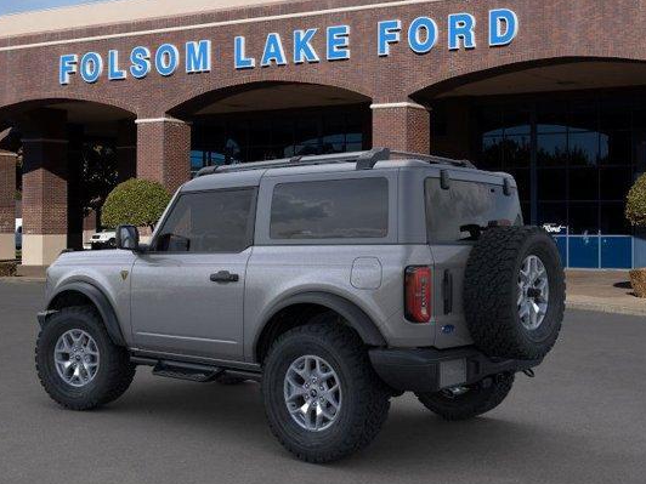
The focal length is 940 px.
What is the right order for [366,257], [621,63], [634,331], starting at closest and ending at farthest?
[366,257]
[634,331]
[621,63]

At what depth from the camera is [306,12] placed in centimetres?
2893

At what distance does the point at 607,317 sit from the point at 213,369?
12.1 m

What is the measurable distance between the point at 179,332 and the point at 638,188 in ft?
59.2

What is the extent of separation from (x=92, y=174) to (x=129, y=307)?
4223cm

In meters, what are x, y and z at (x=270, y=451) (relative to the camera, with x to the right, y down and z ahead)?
(-0.39, 1.54, 6.88)

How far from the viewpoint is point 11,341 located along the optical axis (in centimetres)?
1329

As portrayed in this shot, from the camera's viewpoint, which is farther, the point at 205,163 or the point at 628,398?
the point at 205,163

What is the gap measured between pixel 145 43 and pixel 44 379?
82.8ft

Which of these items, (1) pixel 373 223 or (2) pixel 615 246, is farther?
(2) pixel 615 246

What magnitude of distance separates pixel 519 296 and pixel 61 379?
4.25 m

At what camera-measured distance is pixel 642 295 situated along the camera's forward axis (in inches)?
833

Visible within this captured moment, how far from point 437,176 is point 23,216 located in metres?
36.3

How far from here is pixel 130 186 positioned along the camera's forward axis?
96.0 feet

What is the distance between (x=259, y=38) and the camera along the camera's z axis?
97.9ft

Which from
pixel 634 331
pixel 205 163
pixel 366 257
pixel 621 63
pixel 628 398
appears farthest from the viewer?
pixel 205 163

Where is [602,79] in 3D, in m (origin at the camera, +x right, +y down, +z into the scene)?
(9.28, -5.39, 31.22)

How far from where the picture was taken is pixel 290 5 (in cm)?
2918

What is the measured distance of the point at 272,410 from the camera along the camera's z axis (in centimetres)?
670

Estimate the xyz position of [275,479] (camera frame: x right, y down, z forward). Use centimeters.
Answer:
(-31, 155, 611)

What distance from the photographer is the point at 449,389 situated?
7.80m

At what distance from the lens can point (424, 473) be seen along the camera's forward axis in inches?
247

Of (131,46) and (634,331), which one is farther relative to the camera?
(131,46)
